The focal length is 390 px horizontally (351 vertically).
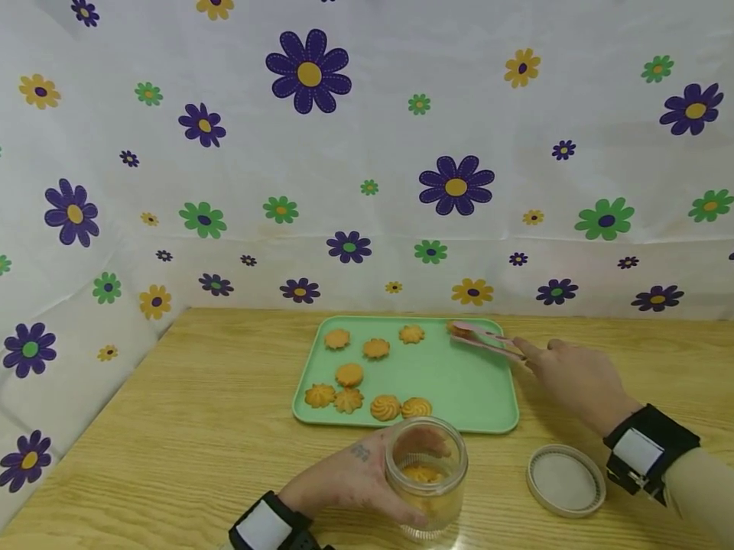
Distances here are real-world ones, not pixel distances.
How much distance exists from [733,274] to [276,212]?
679mm

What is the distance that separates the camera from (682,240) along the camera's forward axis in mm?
515

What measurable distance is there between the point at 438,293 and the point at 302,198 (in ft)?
0.924

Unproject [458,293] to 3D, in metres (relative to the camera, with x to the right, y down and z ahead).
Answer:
(0.155, 0.035, 0.654)

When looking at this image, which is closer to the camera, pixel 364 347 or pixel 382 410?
pixel 382 410

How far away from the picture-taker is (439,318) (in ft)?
2.191

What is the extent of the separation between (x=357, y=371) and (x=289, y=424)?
12.3 centimetres

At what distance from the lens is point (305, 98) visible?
1.554 feet

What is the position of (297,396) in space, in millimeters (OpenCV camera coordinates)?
(-98, 193, 563)

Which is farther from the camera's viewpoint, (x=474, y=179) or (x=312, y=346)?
(x=312, y=346)

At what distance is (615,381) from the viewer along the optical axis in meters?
0.417

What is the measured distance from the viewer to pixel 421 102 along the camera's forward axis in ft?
1.500

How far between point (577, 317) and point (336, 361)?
409 mm

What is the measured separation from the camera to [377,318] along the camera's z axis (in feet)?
2.212

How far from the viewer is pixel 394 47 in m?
0.428

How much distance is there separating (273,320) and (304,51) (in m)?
0.482

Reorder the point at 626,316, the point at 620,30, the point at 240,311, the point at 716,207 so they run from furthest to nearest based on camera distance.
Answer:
the point at 240,311 → the point at 626,316 → the point at 716,207 → the point at 620,30

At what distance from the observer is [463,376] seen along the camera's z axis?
0.558 m

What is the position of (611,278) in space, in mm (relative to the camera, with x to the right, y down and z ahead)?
(375, 6, 578)

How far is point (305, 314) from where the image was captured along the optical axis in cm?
73.6

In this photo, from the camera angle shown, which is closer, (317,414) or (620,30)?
(620,30)

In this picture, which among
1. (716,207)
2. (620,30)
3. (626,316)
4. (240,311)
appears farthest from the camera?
(240,311)

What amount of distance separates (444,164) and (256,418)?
17.94 inches
